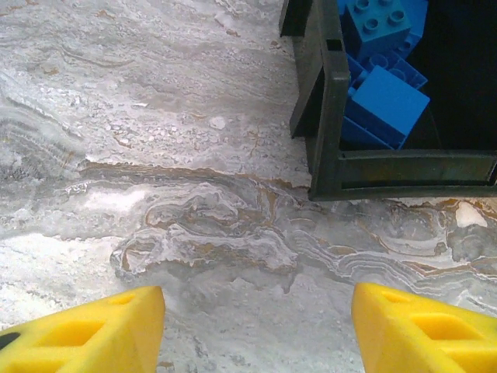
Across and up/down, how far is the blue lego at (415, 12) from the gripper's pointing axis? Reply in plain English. Shift 0.113 metres right and 0.092 metres up.
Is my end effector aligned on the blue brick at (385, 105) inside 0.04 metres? nope
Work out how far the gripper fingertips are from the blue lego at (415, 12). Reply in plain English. Looks like 0.233 metres.
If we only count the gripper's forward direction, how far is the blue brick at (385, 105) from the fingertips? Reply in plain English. That'd be 0.113 metres.
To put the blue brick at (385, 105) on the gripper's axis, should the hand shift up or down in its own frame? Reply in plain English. You'd move up.
